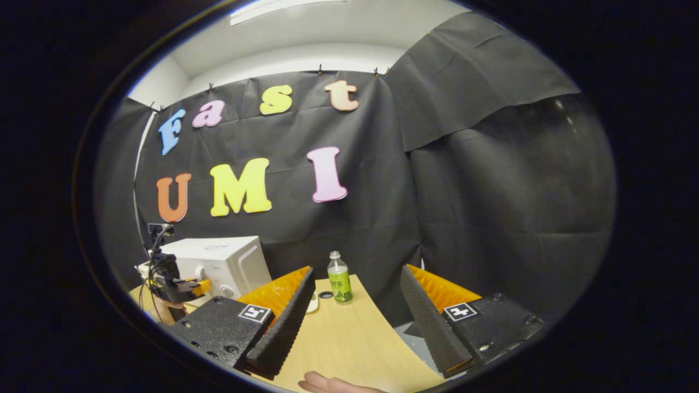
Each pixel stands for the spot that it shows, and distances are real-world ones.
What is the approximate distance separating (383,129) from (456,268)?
0.896m

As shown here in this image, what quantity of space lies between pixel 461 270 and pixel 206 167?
4.569 feet

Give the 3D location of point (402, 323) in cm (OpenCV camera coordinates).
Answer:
(37.2, 100.8, 91.1)

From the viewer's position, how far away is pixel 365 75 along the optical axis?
0.943 metres

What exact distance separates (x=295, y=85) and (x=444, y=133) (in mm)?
930

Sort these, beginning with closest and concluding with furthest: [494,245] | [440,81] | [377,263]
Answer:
1. [494,245]
2. [440,81]
3. [377,263]

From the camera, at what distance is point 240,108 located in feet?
2.525

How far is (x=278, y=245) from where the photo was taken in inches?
31.41

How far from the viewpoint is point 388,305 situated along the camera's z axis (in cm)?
88.7

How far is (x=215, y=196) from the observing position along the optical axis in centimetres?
74.0

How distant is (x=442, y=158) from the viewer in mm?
667

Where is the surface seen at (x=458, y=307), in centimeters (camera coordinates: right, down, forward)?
(6.0, 6.7, 6.5)

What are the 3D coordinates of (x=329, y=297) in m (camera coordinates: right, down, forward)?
(-0.078, 0.398, 0.534)

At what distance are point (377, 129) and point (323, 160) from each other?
1.227 ft

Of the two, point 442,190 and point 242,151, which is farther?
point 242,151

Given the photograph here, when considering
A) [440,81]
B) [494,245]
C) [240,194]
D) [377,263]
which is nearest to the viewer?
[494,245]

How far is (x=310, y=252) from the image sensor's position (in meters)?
0.827

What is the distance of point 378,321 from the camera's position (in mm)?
372

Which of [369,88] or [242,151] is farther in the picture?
[369,88]

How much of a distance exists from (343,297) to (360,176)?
0.656m

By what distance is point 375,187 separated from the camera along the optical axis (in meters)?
0.899

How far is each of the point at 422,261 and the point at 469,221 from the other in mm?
475

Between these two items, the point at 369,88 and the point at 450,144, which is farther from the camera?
the point at 369,88
